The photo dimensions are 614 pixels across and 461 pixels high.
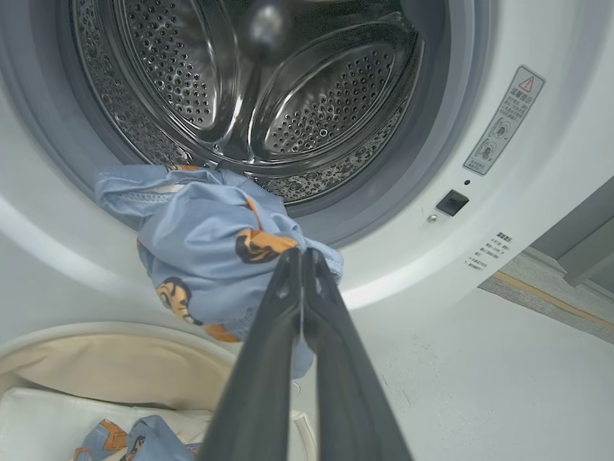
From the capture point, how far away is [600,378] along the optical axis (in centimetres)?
123.7

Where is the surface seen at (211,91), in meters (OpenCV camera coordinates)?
(-0.169, -0.245, 0.544)

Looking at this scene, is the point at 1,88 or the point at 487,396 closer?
the point at 1,88

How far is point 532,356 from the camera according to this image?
1119 millimetres

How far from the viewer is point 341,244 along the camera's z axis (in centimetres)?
32.0

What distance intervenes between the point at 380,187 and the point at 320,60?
30.9 cm

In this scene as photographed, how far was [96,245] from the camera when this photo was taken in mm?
308

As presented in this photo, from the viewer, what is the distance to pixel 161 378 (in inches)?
15.33

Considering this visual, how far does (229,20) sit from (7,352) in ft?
1.673

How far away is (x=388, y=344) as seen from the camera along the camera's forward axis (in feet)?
1.395

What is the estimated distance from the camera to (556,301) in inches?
53.67

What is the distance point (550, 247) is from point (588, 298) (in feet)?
1.038

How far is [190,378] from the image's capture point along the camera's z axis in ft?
1.297

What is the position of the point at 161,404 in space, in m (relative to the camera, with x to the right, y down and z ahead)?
(-0.194, 0.233, 0.418)

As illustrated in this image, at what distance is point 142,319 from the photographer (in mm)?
356

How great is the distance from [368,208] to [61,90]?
26.1cm

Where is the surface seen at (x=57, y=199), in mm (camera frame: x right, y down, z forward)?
(-220, -27, 272)

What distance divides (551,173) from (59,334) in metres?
0.486

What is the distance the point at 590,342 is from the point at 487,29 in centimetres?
189.0

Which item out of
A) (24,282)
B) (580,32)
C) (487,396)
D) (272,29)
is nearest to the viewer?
(580,32)

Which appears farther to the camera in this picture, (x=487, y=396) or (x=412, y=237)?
(x=487, y=396)

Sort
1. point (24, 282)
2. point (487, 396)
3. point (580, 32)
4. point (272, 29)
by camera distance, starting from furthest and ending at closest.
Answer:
1. point (487, 396)
2. point (272, 29)
3. point (24, 282)
4. point (580, 32)

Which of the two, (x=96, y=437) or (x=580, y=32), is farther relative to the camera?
(x=96, y=437)
